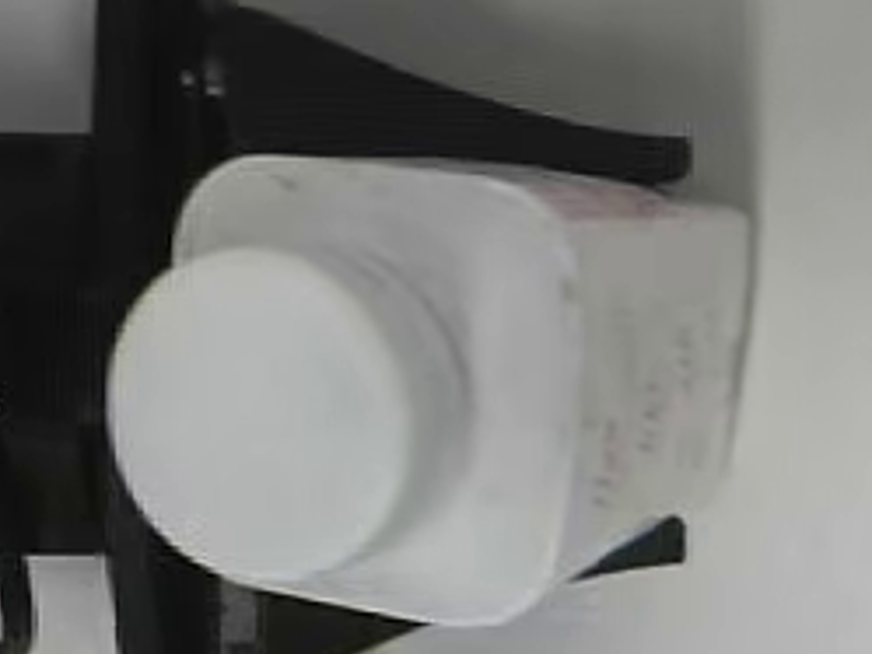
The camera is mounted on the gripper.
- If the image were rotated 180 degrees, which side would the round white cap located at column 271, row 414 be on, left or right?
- Right.
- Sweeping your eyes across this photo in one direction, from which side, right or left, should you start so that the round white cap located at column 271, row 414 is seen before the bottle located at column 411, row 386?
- Left.
